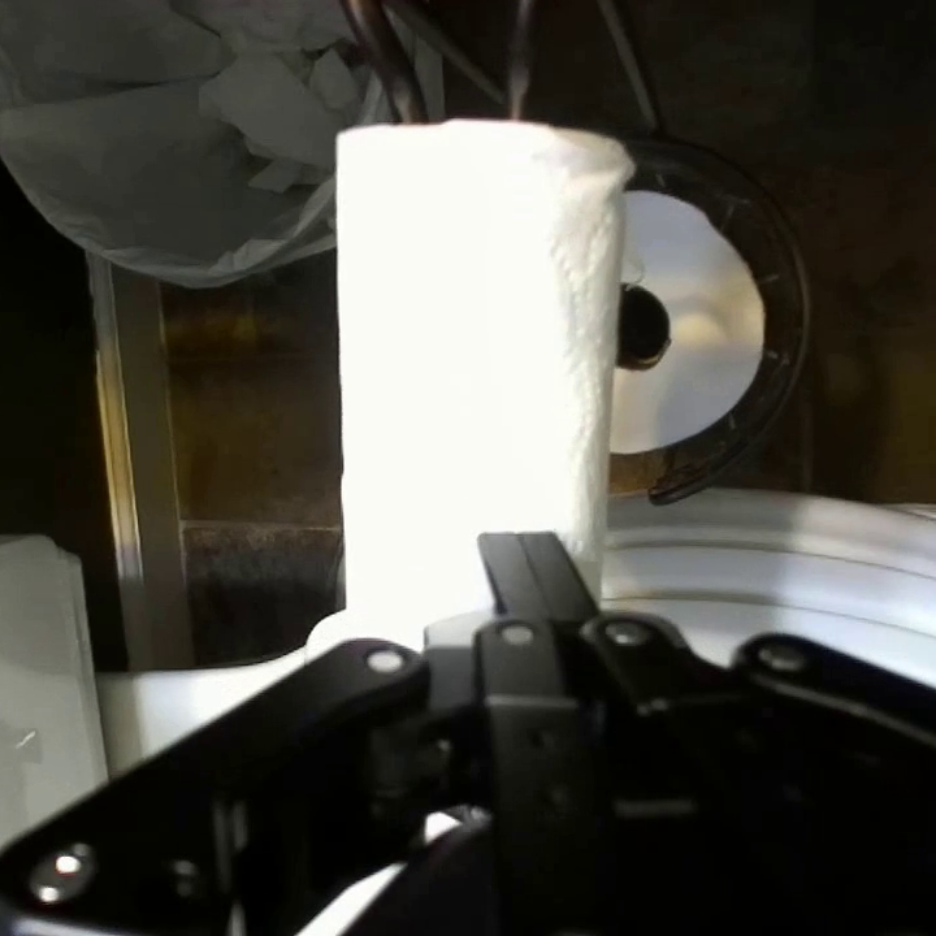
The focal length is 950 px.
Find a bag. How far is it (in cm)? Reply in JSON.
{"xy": [124, 144], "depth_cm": 66.2}
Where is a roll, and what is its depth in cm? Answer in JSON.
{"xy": [468, 351], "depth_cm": 17.0}
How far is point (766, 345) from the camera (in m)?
0.432
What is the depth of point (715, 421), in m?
0.458
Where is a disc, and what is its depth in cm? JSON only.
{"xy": [706, 311], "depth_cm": 47.1}
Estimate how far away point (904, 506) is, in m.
0.698
